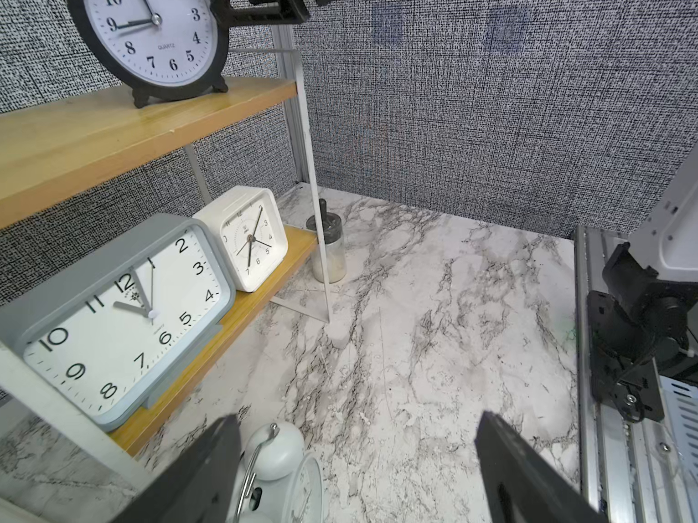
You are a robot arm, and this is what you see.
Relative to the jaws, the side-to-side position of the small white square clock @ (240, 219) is 113mm left.
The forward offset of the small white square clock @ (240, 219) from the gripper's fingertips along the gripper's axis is 230mm.
